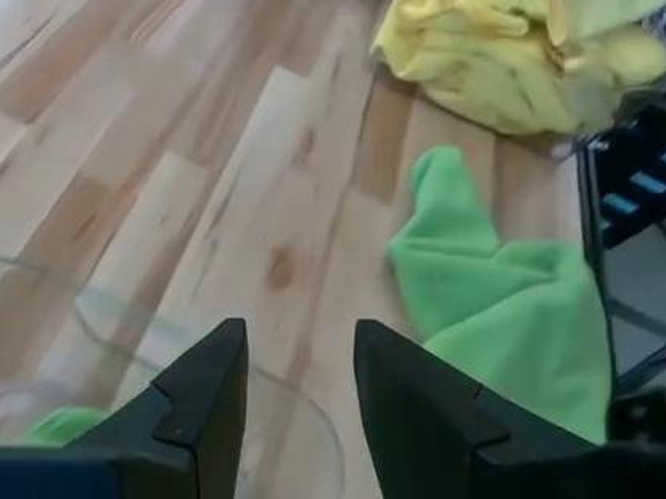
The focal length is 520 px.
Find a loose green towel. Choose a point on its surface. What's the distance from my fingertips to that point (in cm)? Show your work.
Where the fingertips would meet: at (308, 346), depth ≈ 11.0 cm
Loose green towel: at (513, 298), depth ≈ 34.1 cm
Ahead = object depth − fingertip depth = 34.1 − 11.0 = 23.1 cm
Right of the fingertips ≈ 15.7 cm
Down from the fingertips ≈ 0.9 cm
Distance = √(ahead² + right² + down²) = √(23.1² + 15.7² + 0.9²) = 27.9 cm
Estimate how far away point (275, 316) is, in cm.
33.9
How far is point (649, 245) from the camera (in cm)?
200.9
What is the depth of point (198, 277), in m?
0.34
